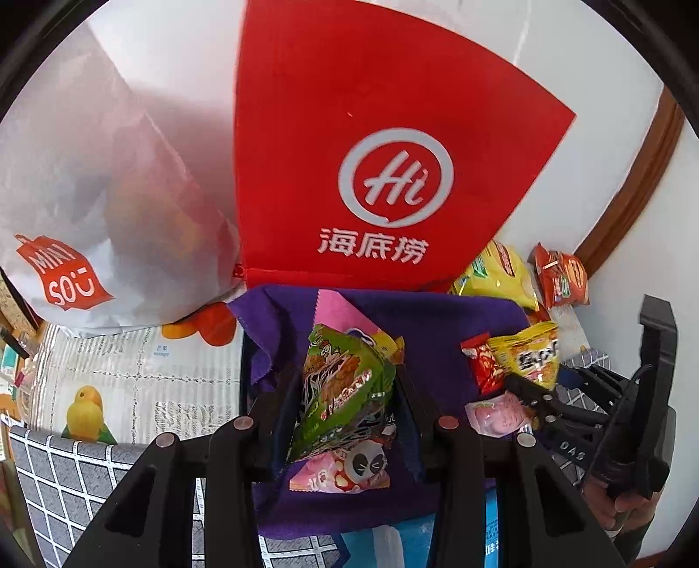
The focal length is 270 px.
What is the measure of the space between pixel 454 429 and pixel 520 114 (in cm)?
19.4

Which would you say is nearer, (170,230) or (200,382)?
(170,230)

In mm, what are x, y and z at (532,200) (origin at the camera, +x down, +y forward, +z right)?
(-169, 338, 309)

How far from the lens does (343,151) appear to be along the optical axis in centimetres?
15.1

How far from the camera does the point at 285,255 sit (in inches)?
8.87

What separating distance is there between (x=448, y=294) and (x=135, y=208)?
0.31 metres

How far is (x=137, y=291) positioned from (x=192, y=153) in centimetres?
15.7

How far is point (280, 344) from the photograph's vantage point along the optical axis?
0.23 metres

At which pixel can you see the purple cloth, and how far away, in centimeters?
(437,323), 29.3 centimeters

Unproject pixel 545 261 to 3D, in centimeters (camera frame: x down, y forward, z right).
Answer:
(-7.9, 39.8, 37.9)

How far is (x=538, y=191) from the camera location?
0.32 meters

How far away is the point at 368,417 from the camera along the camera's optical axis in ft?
0.30

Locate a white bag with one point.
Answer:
(88, 197)

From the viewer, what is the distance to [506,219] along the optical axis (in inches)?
7.95

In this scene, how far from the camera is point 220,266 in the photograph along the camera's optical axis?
9.45 inches

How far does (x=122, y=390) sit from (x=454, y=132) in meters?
0.35

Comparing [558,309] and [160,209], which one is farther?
[558,309]

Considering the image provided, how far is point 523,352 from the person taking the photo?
0.19m

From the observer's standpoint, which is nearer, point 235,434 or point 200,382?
point 235,434

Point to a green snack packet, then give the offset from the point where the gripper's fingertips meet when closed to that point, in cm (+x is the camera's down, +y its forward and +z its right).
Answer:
(340, 384), offset (-0.6, -3.7, -0.1)
